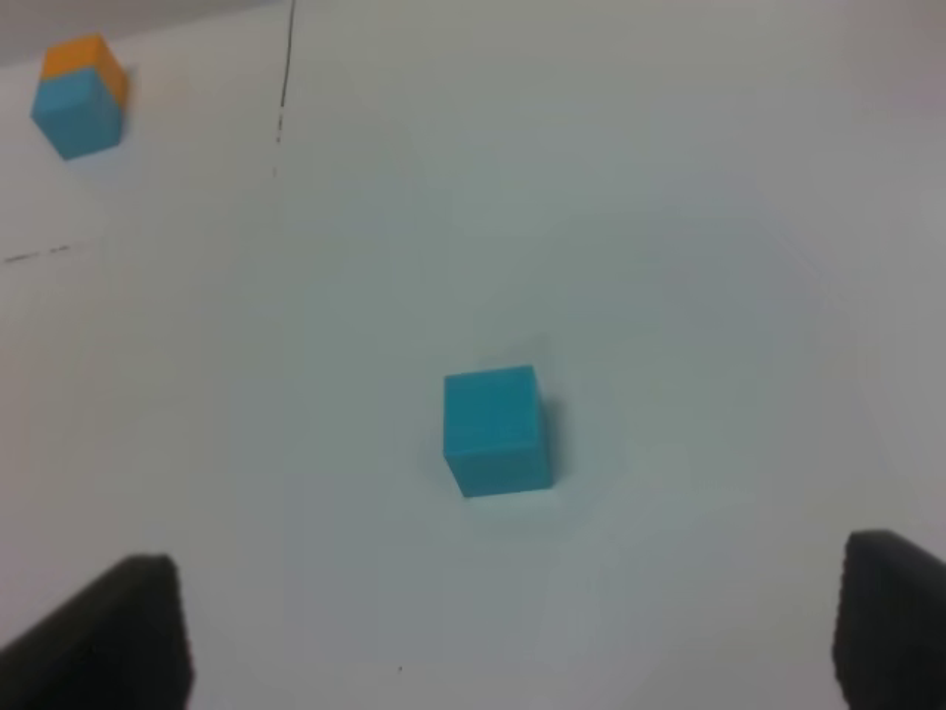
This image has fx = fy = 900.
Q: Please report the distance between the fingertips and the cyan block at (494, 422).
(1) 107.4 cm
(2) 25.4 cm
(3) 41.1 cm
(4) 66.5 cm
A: (2) 25.4 cm
